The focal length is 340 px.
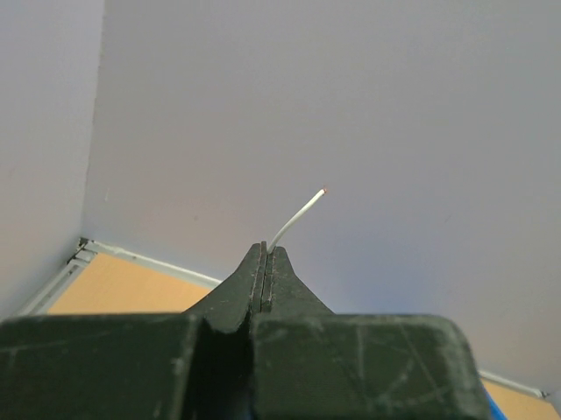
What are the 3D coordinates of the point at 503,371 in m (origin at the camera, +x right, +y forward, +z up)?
(0.542, 0.833, -0.385)

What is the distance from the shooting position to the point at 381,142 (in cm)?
56.7

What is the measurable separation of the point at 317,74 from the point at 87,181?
1.496 ft

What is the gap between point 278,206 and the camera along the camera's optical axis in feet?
2.10

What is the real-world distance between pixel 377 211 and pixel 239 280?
0.56 m

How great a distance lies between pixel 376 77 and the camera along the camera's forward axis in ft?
1.70

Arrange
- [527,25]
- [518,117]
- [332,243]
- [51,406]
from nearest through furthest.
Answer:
[51,406]
[527,25]
[518,117]
[332,243]

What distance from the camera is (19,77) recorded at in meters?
0.38

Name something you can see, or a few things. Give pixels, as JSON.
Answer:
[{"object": "white wire", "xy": [298, 213]}]

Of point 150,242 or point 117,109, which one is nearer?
point 117,109

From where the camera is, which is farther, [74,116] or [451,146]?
[451,146]

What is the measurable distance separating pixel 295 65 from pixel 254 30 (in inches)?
3.01

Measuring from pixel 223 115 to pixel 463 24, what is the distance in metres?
0.37

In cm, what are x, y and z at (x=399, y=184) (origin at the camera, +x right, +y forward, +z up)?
(20.5, 60.3, 5.4)

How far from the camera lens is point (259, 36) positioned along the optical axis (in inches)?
19.56

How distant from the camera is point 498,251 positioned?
66.2 centimetres

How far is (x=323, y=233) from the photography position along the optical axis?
26.07 inches

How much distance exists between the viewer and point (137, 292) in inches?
24.79
